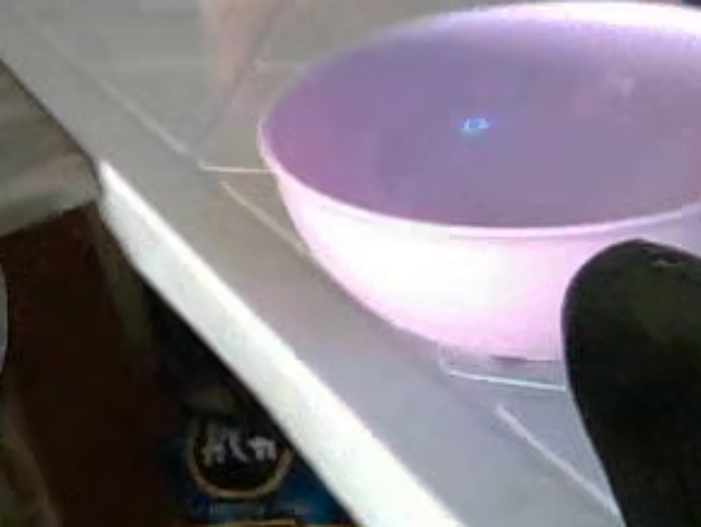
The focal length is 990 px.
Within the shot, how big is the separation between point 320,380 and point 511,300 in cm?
6.9

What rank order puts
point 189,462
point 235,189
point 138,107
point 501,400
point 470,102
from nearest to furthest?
point 501,400
point 470,102
point 235,189
point 138,107
point 189,462

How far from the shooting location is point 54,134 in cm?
43.0

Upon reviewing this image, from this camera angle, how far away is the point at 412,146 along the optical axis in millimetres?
299

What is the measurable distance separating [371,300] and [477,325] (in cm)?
3.0

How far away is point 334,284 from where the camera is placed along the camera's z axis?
303mm

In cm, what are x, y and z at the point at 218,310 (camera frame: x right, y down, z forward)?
(-4.4, 1.5, 32.1)

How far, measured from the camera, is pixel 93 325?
0.442 meters

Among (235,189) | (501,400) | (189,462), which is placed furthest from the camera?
(189,462)

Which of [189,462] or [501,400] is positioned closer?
[501,400]

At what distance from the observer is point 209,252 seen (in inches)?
12.96

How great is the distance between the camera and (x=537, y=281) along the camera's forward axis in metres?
0.211

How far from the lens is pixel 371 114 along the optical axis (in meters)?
0.299

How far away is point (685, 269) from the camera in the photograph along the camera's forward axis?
3.60 inches

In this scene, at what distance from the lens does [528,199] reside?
0.951 feet

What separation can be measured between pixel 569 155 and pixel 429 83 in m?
0.049

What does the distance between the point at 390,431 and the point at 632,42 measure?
0.468 feet

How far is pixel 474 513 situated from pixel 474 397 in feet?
0.127

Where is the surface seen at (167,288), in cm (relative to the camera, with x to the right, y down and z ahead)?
(-6.9, 1.0, 36.6)

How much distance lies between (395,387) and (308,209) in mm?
58

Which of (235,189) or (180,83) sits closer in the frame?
(235,189)

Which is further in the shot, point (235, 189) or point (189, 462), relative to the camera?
point (189, 462)

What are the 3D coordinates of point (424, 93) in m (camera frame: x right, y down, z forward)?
(0.022, -0.053, 0.310)
